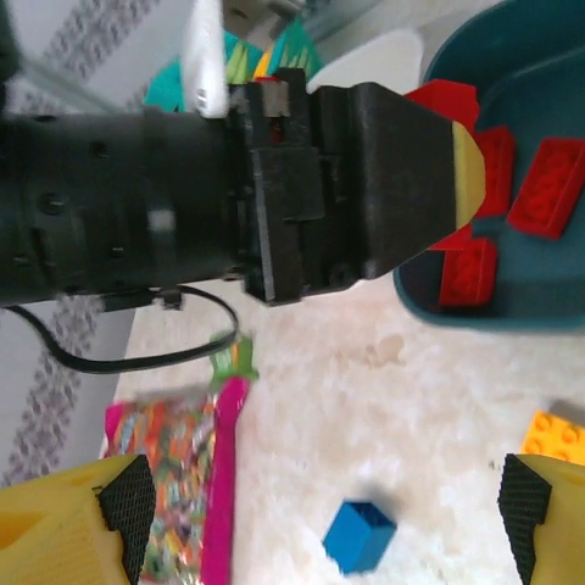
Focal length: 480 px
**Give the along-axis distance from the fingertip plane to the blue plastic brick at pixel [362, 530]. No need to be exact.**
160 mm

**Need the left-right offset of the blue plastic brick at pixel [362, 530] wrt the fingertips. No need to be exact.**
right 26 mm

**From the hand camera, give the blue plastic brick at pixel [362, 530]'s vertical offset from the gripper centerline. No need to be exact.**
down 219 mm

